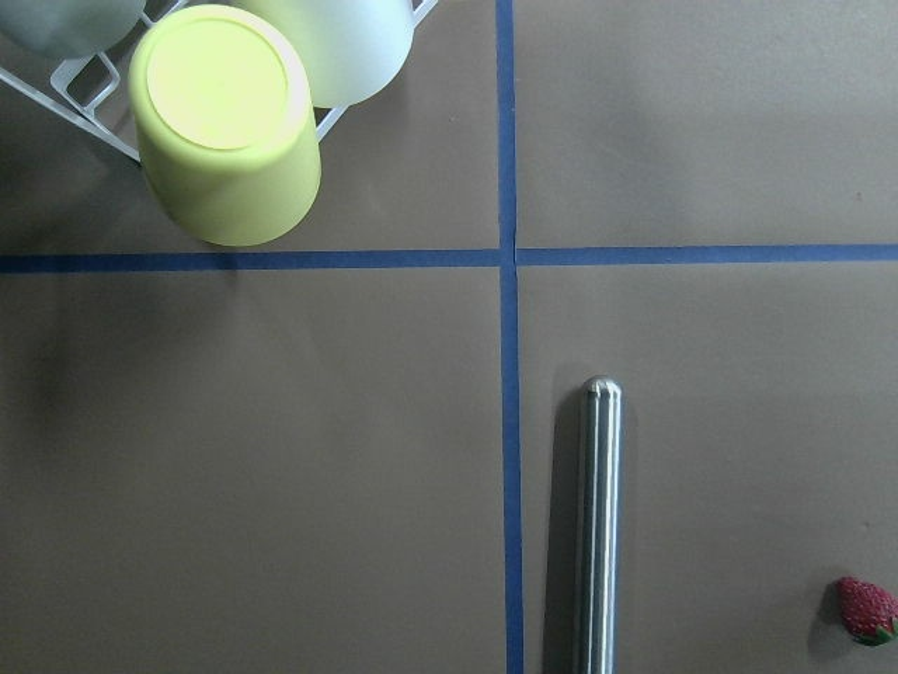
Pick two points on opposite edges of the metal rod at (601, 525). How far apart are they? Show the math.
Physical size ≈ 2.1 cm
Edge pixels: (578, 525), (617, 526)
Size in the image = √((617 − 578)² + (526 − 525)²) = 39 px
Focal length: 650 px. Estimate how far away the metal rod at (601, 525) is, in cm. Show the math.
Distance from the camera = focal length × physical size ÷ size in the image = 650 × 2.1 ÷ 39 = 35.0 cm
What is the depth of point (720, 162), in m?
0.37
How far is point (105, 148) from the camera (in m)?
0.36
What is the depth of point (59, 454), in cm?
36.2
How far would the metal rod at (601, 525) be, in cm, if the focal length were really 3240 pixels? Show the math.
Distance from the camera = focal length × physical size ÷ size in the image = 3240 × 2.1 ÷ 39 = 174.5 cm
